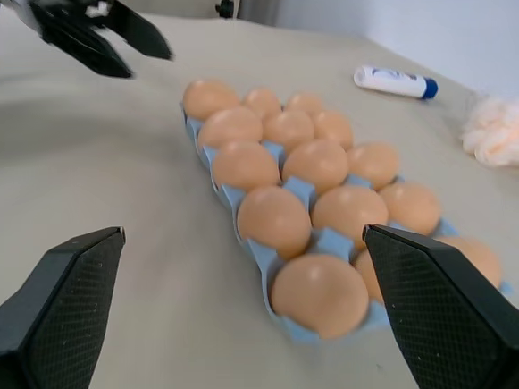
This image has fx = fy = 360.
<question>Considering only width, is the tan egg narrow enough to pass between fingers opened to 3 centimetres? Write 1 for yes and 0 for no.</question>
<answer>0</answer>
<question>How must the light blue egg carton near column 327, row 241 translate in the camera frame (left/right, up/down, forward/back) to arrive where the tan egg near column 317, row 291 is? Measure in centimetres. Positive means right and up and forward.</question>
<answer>(-1.4, -2.0, -3.4)</answer>
